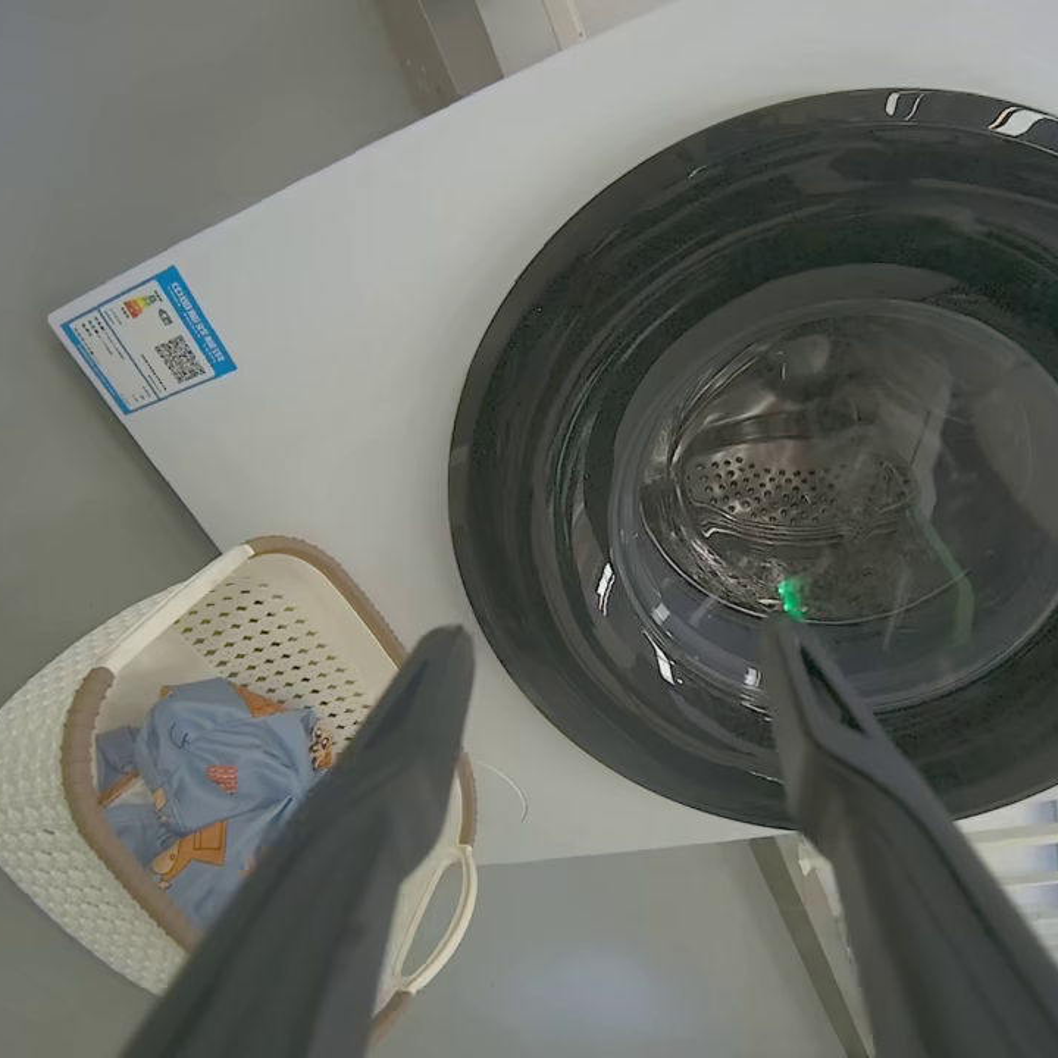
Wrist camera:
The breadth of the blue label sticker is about 2.5 inches.
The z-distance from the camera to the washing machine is 15.2 inches.
